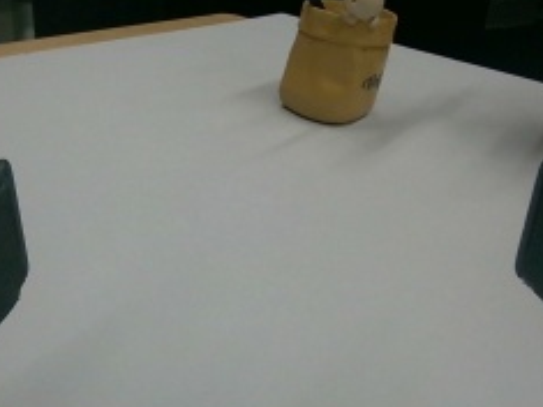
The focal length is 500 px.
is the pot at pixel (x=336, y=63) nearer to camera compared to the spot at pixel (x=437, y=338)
No

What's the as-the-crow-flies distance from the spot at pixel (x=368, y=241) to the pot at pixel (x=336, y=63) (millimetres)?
159 millimetres

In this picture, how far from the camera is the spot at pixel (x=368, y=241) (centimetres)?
26.0 centimetres

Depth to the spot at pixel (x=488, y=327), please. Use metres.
0.218 metres

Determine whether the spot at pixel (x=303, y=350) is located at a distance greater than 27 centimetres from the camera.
No

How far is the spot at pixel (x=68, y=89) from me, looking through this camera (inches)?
15.0 inches

